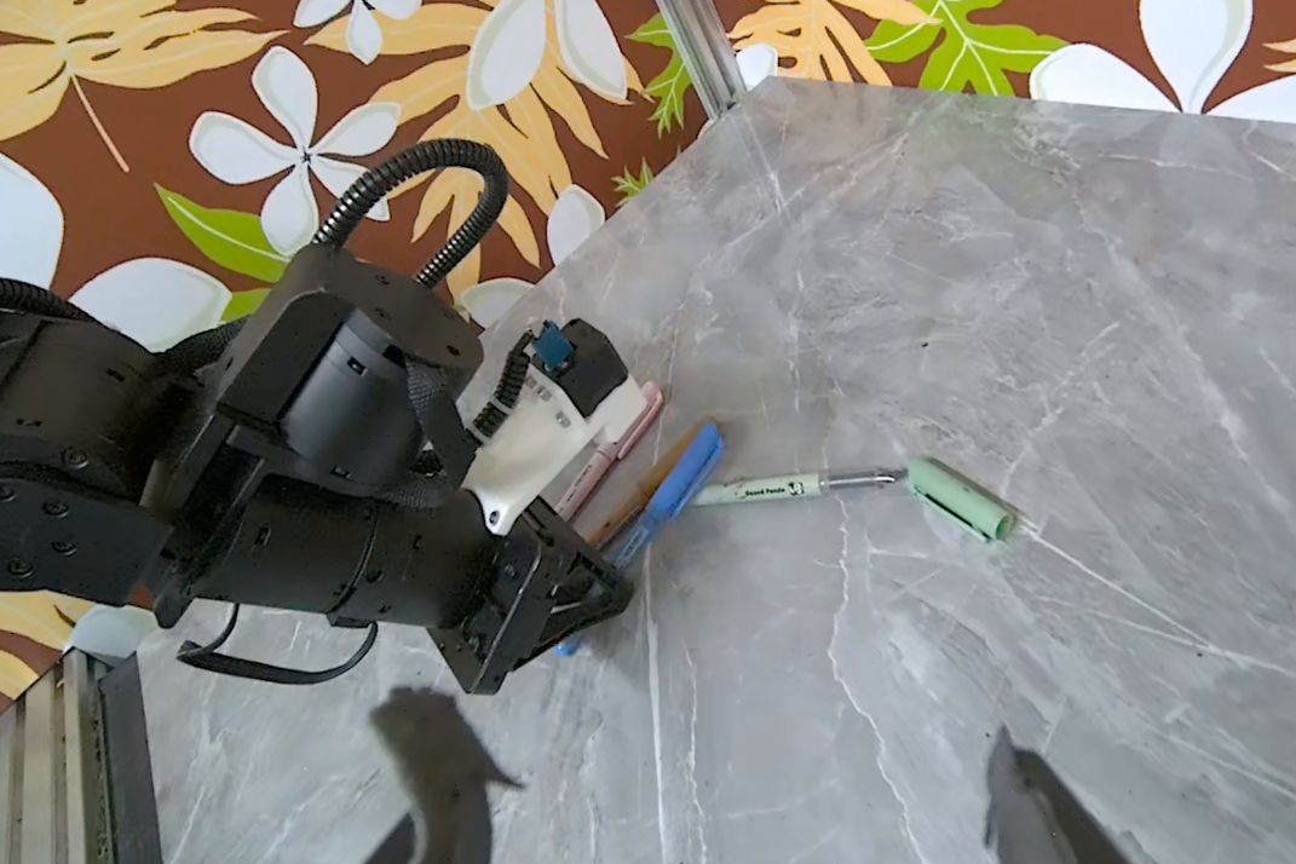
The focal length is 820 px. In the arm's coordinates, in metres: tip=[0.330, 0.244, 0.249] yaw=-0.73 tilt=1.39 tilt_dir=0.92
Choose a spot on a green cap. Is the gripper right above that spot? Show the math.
Green cap: pixel (957, 499)
Where the gripper would land: below the image
Offset right in the image ~ 0.024 m
Offset up in the image ~ 0.215 m
Image right, in the arm's axes = (cos(yaw), sin(yaw)) = (cos(-0.73), sin(-0.73)) = (0.745, -0.667)
Image up, in the arm's axes = (-sin(yaw), cos(yaw)) = (0.667, 0.745)
Move = offset right * image right + offset up * image up = 0.024 * (0.745, -0.667) + 0.215 * (0.667, 0.745) = (0.161, 0.144) m
Target = tip + move = (0.330, 0.244) + (0.161, 0.144) = (0.491, 0.388) m
Length of the move = sqrt(0.161**2 + 0.144**2) = 0.216 m
Lined up (within 0.02 m)? 0.216 >= 0.02, so no
